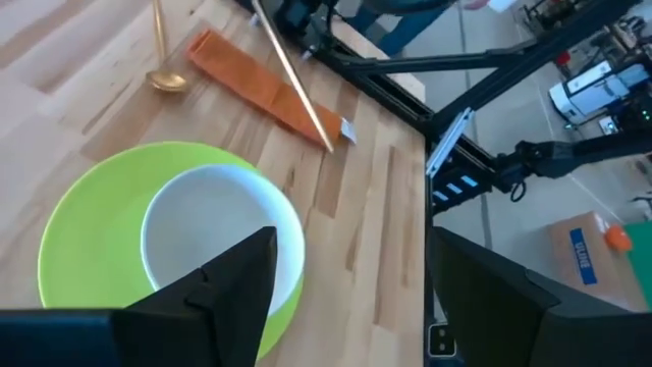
### Does the photo show a bowl?
yep

